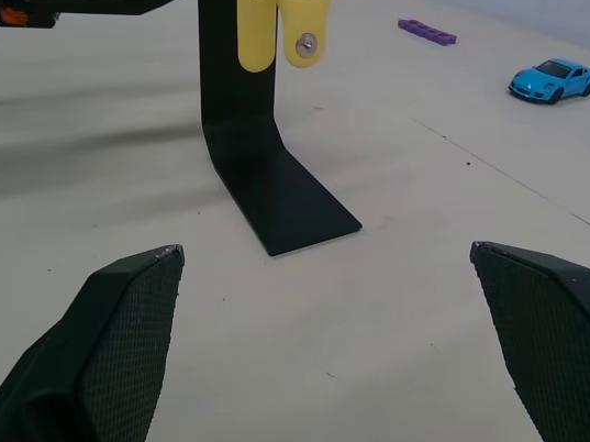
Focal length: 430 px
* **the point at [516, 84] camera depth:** 16.2 in
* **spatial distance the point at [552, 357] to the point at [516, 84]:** 16.1 in
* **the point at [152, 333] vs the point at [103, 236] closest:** the point at [152, 333]
